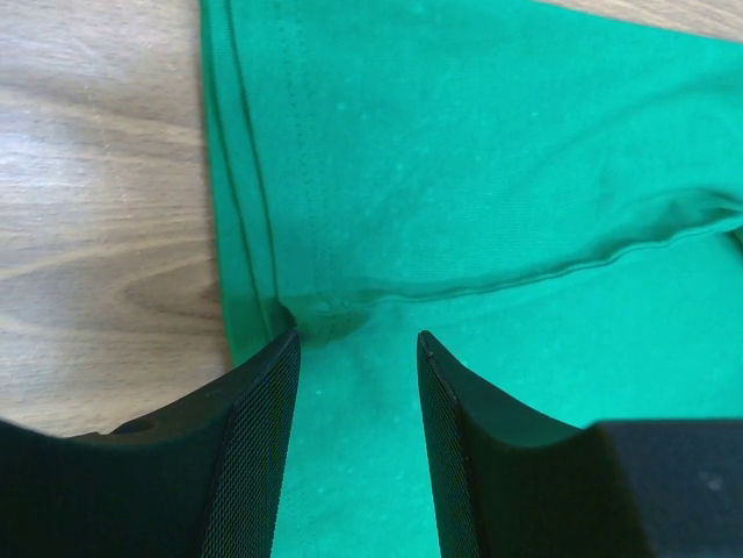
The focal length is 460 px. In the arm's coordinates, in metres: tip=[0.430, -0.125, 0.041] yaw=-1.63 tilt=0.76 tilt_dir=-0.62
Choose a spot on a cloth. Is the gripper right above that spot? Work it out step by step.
Cloth: pixel (504, 177)
Going straight down, the gripper lands at: (331, 314)
Gap right in the picture ≈ 0.079 m
Gap up in the picture ≈ 0.049 m
Picture right, in the arm's axes = (cos(yaw), sin(yaw)) = (cos(-1.63), sin(-1.63)) = (-0.059, -0.998)
Picture up, in the arm's axes = (-sin(yaw), cos(yaw)) = (0.998, -0.059)
Move = gap right × picture right + gap up × picture up = 0.079 × (-0.059, -0.998) + 0.049 × (0.998, -0.059) = (0.044, -0.082) m
Target = tip + move = (0.430, -0.125) + (0.044, -0.082) = (0.474, -0.207) m
Distance to move = √(0.044² + (-0.082)²) = 0.093 m
Lined up (within 0.02 m)? 0.093 ≥ 0.02, so no
